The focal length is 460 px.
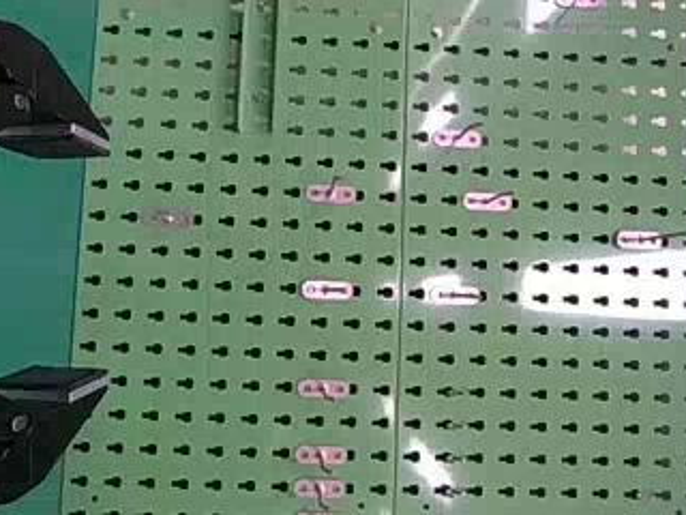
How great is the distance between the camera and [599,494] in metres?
0.833

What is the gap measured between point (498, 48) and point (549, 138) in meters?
0.186

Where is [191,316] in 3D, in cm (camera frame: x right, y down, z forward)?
(-26.6, 10.4, 79.1)

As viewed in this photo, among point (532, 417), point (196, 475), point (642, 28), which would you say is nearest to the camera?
point (196, 475)

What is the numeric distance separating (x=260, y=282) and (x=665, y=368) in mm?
735

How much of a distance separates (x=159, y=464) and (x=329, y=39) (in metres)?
0.787

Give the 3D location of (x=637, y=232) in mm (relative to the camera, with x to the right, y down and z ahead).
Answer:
(521, -43, 863)

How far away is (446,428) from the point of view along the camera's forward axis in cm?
80.6

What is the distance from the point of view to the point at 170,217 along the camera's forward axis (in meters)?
0.769

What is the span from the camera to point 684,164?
34.84 inches

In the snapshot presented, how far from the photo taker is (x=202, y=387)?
75.8cm

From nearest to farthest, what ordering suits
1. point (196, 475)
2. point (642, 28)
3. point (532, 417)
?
1. point (196, 475)
2. point (532, 417)
3. point (642, 28)

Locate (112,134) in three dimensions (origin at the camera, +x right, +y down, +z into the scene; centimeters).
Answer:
(-39.9, -21.3, 76.7)

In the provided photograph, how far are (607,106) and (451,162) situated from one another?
1.011ft

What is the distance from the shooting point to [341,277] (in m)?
0.797

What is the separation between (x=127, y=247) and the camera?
78.2 cm

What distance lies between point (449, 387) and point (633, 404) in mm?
327

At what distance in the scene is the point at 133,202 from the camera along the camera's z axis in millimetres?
765

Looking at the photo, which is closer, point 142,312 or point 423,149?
point 142,312

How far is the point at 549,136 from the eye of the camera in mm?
857

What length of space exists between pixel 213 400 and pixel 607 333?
0.696 meters

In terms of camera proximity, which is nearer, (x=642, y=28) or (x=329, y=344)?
(x=329, y=344)
